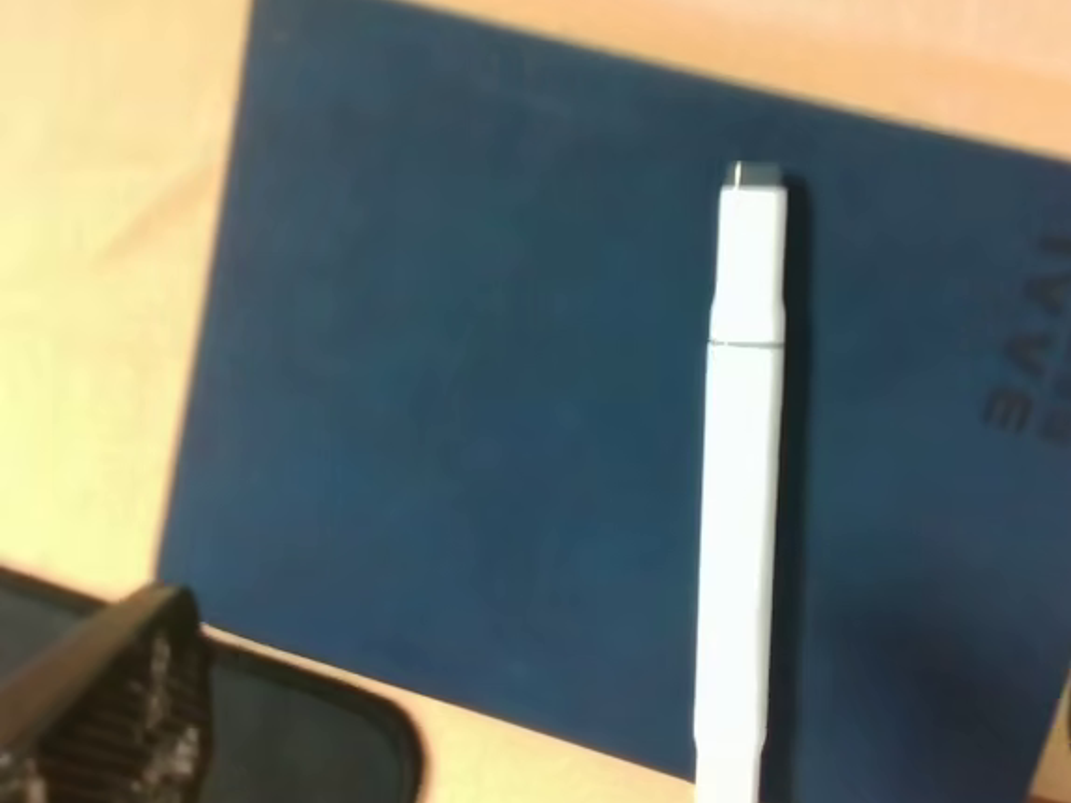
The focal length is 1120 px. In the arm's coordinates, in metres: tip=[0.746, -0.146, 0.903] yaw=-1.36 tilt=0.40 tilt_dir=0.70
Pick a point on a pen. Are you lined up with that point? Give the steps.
Pen: pixel (743, 482)
Where the gripper would land: (721, 500)
Gap right in the picture ≈ 0.005 m
Gap up in the picture ≈ 0.004 m
Picture right, in the arm's axes = (cos(yaw), sin(yaw)) = (cos(-1.36), sin(-1.36)) = (0.209, -0.978)
Picture up, in the arm's axes = (-sin(yaw), cos(yaw)) = (0.978, 0.209)
Move = gap right · picture right + gap up · picture up = 0.005 · (0.209, -0.978) + 0.004 · (0.978, 0.209) = (0.005, -0.004) m
New position = tip + move = (0.746, -0.146) + (0.005, -0.004) = (0.751, -0.150) m
Distance to move = √(0.005² + (-0.004)²) = 0.006 m
Lined up (within 0.02 m)? 0.006 < 0.02, so yes
